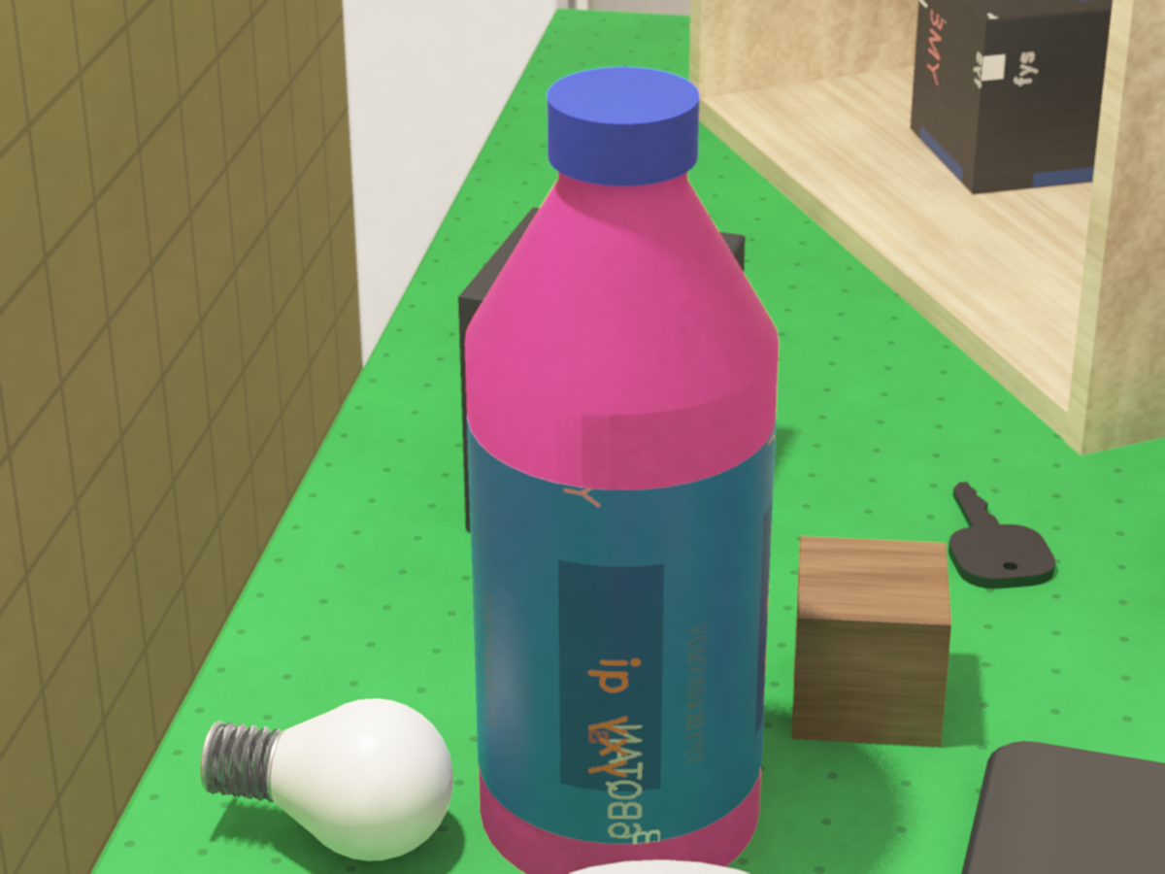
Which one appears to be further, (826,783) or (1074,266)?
(1074,266)

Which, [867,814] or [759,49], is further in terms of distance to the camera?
[759,49]

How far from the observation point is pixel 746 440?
486mm

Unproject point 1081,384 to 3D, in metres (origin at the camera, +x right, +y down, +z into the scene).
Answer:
(0.144, -0.015, 0.691)

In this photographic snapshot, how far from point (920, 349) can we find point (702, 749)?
271 mm

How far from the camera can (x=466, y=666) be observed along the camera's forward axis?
60.7 cm

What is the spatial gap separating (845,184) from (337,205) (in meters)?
0.31

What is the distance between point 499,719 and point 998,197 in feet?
1.25

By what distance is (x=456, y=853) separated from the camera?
54.4 centimetres

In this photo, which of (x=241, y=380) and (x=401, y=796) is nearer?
(x=401, y=796)

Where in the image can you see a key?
(996,548)

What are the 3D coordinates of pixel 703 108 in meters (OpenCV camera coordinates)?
(0.046, -0.125, 0.915)

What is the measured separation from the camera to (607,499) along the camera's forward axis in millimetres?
480

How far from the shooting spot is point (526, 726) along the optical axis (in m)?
0.52

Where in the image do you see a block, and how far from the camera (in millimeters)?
(871, 641), 564 millimeters

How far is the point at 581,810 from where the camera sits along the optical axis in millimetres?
520

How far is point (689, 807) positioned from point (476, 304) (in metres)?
0.16

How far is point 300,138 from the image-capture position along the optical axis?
1.01m

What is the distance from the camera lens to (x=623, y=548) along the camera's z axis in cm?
48.5
